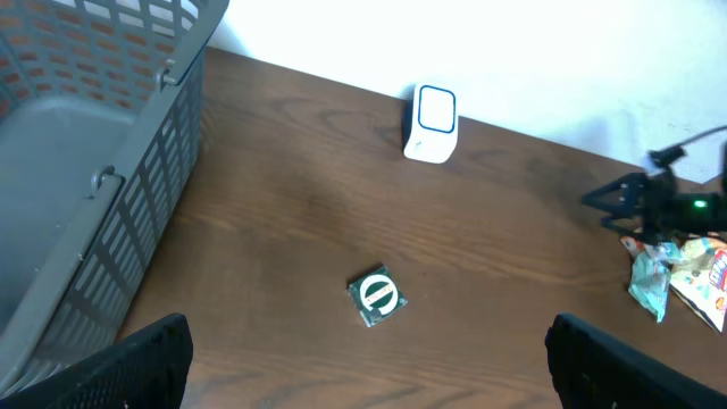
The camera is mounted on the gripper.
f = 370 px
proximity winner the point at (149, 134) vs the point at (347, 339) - The point at (149, 134)
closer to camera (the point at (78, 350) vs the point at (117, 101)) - The point at (78, 350)
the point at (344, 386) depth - 47.4 cm
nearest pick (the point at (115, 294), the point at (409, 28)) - The point at (115, 294)
